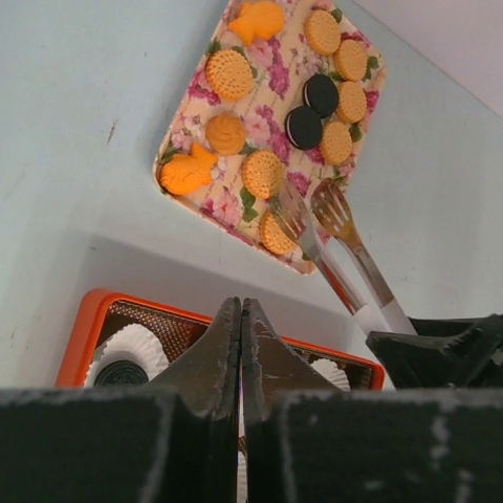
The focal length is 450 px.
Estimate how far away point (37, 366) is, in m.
0.351
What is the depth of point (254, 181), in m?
0.445
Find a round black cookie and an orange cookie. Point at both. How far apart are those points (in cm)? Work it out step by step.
Round black cookie: pixel (304, 128), depth ≈ 48.0 cm
Orange cookie: pixel (230, 78), depth ≈ 43.0 cm
Offset across the image ≈ 8.5 cm
Depth offset = 48.0 − 43.0 = 5.0 cm
Total distance = √(offset across the image² + depth offset²) = √(8.5² + 5.0²) = 9.9 cm
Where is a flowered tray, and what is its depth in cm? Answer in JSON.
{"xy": [282, 58], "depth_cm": 47.6}
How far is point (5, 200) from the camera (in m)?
0.338
